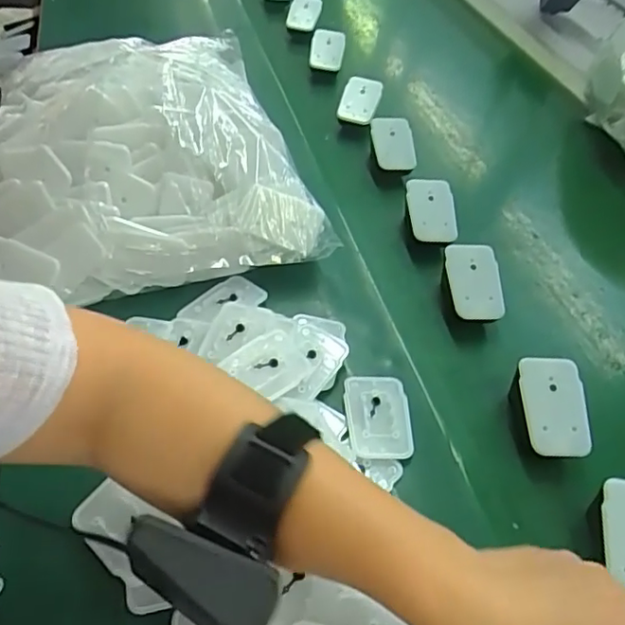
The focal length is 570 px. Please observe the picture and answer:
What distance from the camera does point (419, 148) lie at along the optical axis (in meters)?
0.66

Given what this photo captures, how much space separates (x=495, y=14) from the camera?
3.303ft

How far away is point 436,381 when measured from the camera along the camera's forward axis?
0.46m

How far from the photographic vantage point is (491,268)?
466mm

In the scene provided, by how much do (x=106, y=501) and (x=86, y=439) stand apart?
10.9 centimetres

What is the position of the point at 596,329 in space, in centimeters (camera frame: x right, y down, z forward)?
(23.6, 1.4, 47.7)

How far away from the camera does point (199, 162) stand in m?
0.45

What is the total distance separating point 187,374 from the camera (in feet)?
0.89

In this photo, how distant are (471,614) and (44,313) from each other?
0.22 meters

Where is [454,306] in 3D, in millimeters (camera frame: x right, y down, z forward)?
(113, -5, 456)

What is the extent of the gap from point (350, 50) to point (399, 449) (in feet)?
1.99

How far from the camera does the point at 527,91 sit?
91.7 centimetres

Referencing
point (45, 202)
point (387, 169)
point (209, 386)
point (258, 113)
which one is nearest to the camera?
point (209, 386)

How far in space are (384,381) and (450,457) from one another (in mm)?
70

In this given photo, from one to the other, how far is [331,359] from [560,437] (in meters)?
0.16

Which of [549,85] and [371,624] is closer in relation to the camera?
[371,624]

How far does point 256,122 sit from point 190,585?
1.237 ft

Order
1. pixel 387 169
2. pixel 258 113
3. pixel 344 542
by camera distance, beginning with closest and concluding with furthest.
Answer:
pixel 344 542
pixel 258 113
pixel 387 169

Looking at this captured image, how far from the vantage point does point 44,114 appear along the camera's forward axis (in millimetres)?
486

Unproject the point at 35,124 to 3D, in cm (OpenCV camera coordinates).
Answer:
(-23.6, -16.0, 48.7)

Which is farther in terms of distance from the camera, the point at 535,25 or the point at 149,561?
the point at 535,25

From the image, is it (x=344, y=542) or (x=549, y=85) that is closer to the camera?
(x=344, y=542)

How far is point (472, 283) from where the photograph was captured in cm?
46.1
